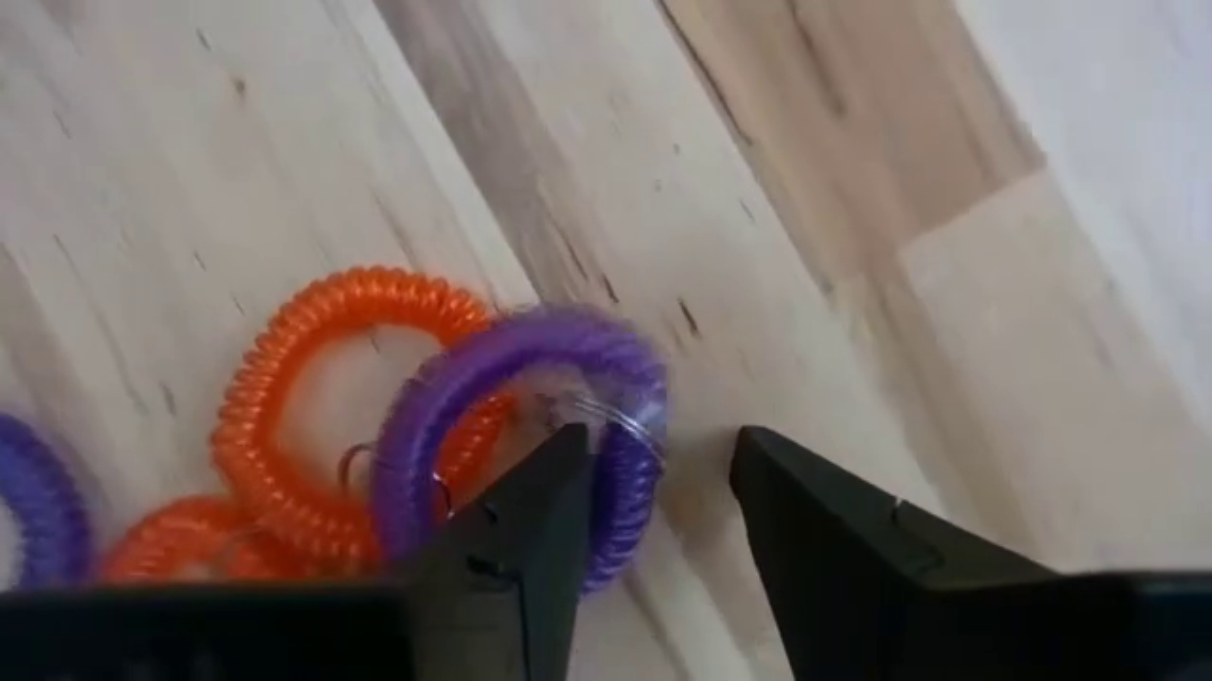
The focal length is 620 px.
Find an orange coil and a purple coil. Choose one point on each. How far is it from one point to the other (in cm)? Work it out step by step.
Orange coil: at (196, 536), depth ~ 10.3 cm
Purple coil: at (553, 337), depth ~ 9.7 cm
Difference across the image ~ 7.0 cm
Depth difference = 10.3 - 9.7 = 0.6 cm
Total distance = sqrt(difference across the image**2 + depth difference**2) = sqrt(7.0**2 + 0.6**2) = 7.0 cm
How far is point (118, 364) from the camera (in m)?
0.103
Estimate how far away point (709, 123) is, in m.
0.096
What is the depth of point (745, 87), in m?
0.097
